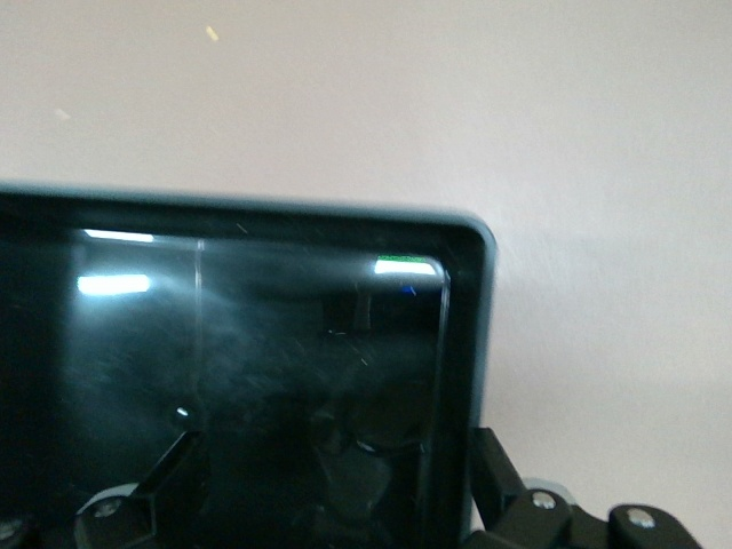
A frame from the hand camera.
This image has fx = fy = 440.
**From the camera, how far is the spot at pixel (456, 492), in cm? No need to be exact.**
approximately 20 centimeters

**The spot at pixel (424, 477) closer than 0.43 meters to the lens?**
yep

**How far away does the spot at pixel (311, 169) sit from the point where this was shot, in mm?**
approximately 264 millimeters

